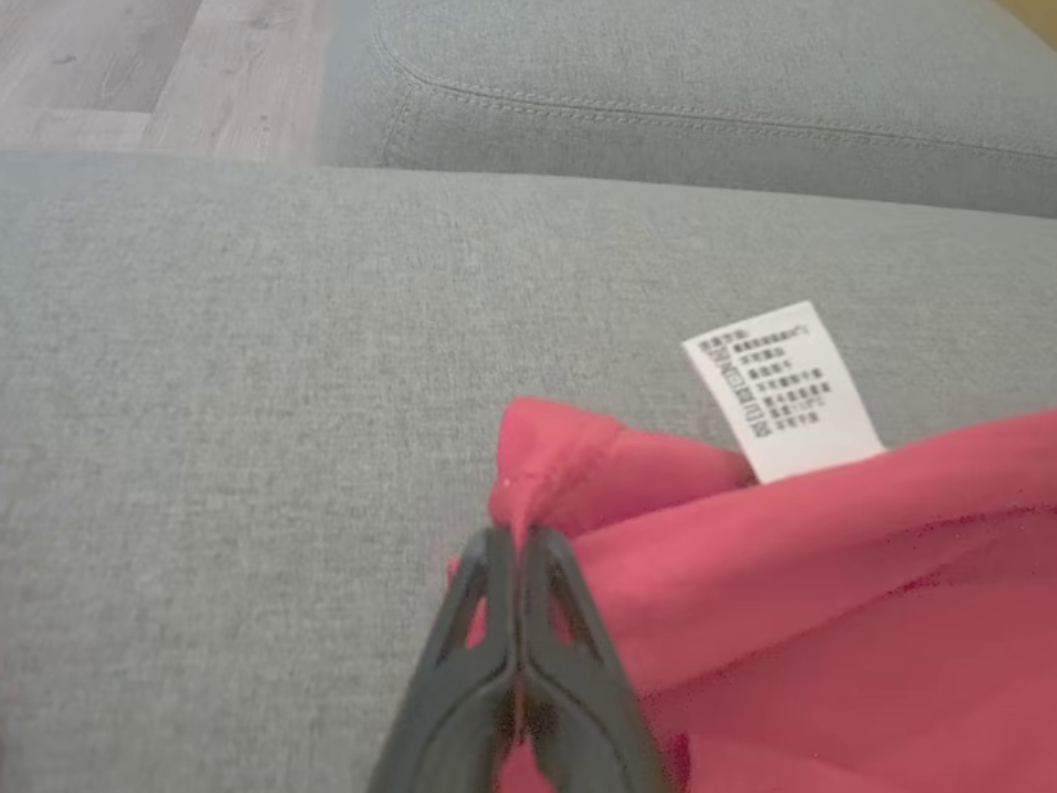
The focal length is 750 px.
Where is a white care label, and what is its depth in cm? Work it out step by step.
Position in the image: (769, 366)
Opposite edges: (729, 423), (844, 367)
Size in the image = sqrt((844 - 729)^2 + (423 - 367)^2) = 128 px
Physical size: about 2.4 cm
Distance = focal length * physical size / size in the image = 750 * 2.4 / 128 = 14.1 cm
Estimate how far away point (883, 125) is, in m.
0.437
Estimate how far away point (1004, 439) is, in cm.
14.1
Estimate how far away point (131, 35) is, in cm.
110.4
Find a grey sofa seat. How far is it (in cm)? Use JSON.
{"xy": [742, 46], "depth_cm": 43.9}
